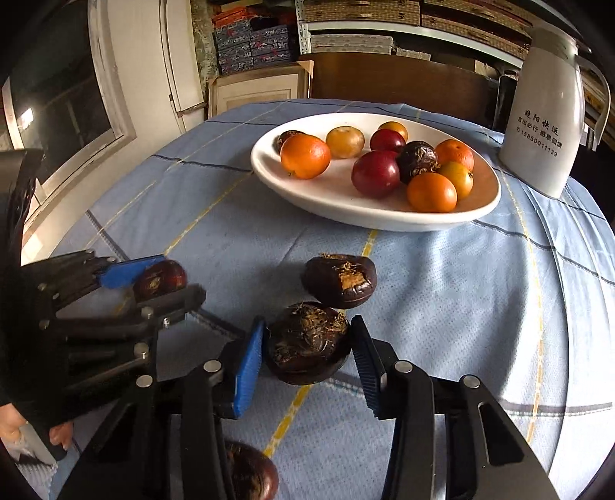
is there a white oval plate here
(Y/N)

Y

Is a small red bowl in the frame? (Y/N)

N

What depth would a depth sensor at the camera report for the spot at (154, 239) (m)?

0.196

